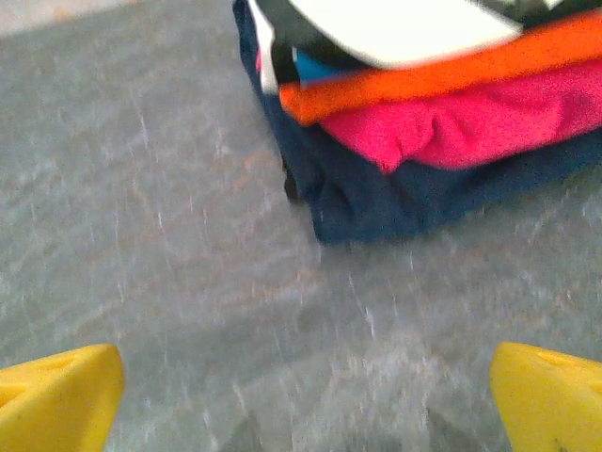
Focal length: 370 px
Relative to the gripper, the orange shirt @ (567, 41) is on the right.
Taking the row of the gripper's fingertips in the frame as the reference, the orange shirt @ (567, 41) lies above it.
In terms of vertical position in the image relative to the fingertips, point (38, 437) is further down.
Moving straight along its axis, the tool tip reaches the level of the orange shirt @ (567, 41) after 7.1 cm.
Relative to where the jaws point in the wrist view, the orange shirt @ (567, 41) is 7.4 cm up.
